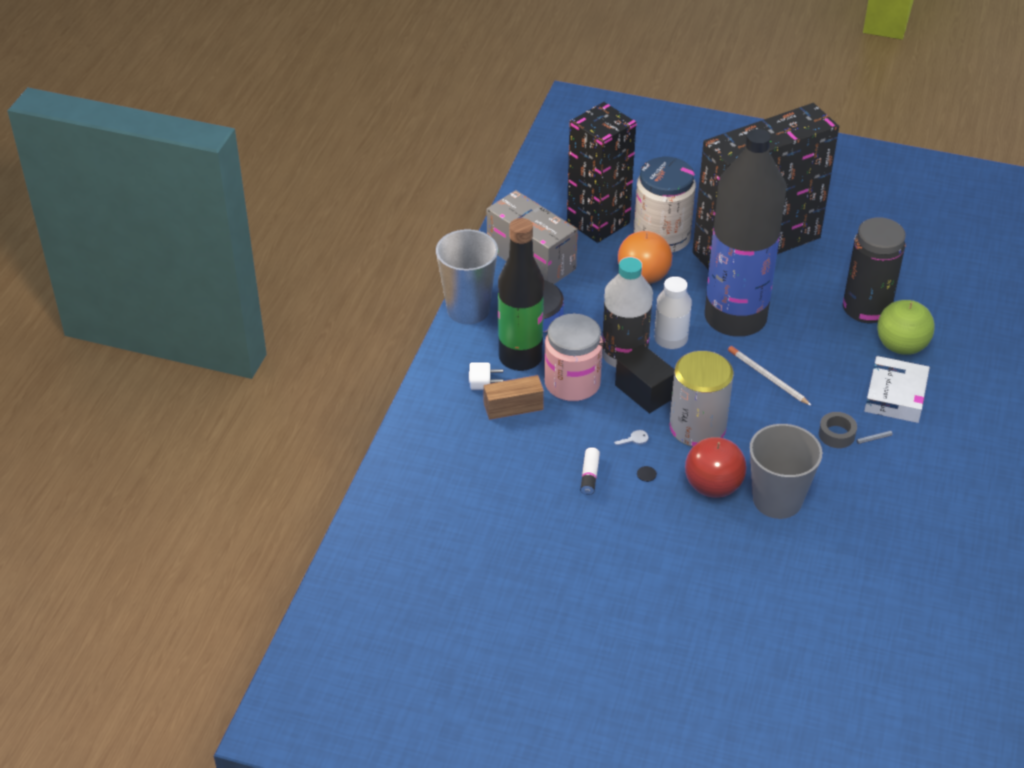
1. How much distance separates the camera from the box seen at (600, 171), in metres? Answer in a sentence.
From the viewpoint of this photo, the box seen at (600, 171) is 2.42 meters away.
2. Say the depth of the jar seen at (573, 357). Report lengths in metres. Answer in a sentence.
Judging by eye, the jar seen at (573, 357) is 2.23 meters from the camera.
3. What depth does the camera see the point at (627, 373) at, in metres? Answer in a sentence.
From where the picture was taken, the point at (627, 373) is about 2.27 meters away.
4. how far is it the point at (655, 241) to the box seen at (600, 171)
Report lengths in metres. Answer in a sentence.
Between the point at (655, 241) and the box seen at (600, 171), the distance is 0.13 meters.
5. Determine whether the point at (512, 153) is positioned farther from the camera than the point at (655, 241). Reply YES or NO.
YES
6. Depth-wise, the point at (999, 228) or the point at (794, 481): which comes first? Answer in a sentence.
Measured from the camera, the closer of the point at (999, 228) and the point at (794, 481) is the point at (794, 481).
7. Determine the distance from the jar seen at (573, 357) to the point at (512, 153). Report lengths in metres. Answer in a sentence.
Taking depth into account, the jar seen at (573, 357) and the point at (512, 153) are 1.93 meters apart.
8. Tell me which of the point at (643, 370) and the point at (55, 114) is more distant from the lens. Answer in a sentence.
Comparing the point at (643, 370) with the point at (55, 114), the object at greater depth is the point at (55, 114).
